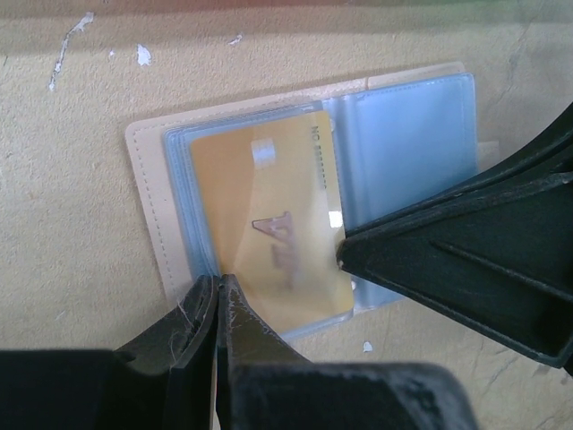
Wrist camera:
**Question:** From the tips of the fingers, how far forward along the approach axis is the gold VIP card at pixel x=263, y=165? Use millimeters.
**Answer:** 35

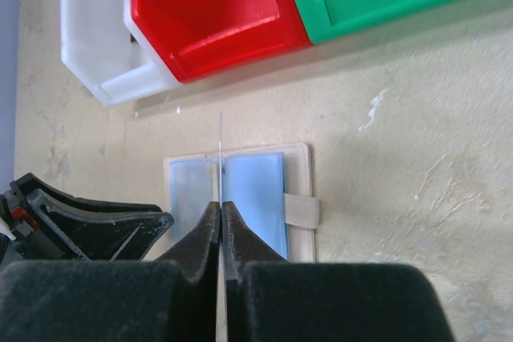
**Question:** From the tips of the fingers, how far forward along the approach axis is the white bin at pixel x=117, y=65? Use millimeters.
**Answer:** 230

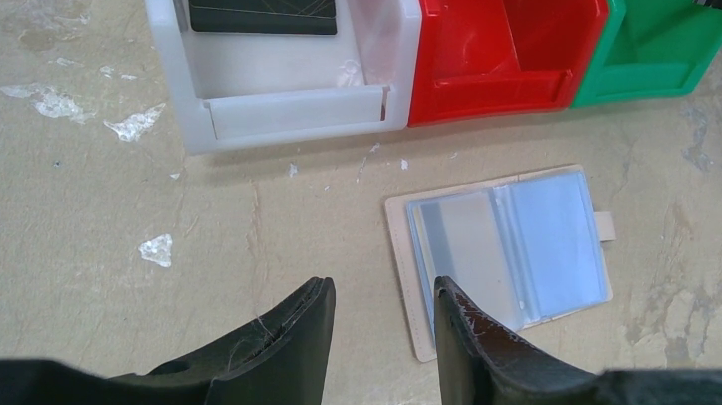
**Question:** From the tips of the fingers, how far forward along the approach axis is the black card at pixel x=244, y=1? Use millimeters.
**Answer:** 184

